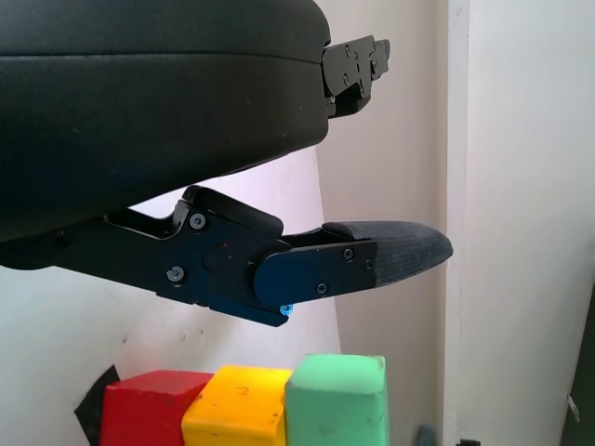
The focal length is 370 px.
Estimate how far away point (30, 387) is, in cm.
14.4
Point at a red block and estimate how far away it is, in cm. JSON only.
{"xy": [145, 406], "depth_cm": 16.8}
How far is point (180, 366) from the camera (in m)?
0.232
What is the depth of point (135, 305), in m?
0.198
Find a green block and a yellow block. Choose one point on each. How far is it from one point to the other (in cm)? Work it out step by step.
Green block: pixel (336, 392), depth ≈ 15.5 cm
Yellow block: pixel (238, 411), depth ≈ 16.3 cm
Offset across the image ≈ 4.5 cm
Depth offset = 16.3 − 15.5 = 0.8 cm
Distance = √(offset across the image² + depth offset²) = √(4.5² + 0.8²) = 4.6 cm
